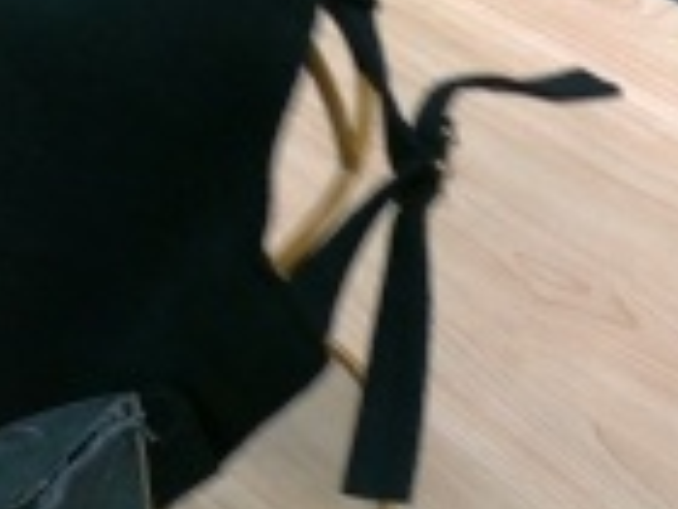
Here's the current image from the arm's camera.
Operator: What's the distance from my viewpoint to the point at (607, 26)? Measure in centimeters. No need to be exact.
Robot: 53 centimeters
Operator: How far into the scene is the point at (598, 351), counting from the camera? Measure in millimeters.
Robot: 405 millimeters
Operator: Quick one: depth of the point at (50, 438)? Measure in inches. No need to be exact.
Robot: 3 inches
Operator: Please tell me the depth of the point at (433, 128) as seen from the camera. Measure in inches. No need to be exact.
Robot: 10 inches
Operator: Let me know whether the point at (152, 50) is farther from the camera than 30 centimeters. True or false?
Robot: false
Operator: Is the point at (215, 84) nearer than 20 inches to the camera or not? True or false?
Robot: true
